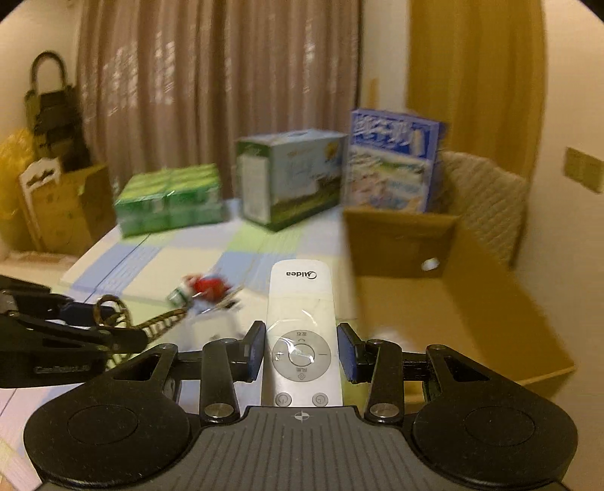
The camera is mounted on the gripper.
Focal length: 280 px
From the viewpoint of this photo, the white remote at (300, 331) is 134 millimetres away.
The range from the camera to point (411, 419) is 56 millimetres.
Point (409, 234) lies at roughly 445 millimetres from the camera.
Along the camera's viewing axis, point (203, 320) is 325 millimetres out.
Of point (366, 286) and point (329, 323), the camera is closer to point (329, 323).
The distance between the lens and point (195, 190) is 603 millimetres.
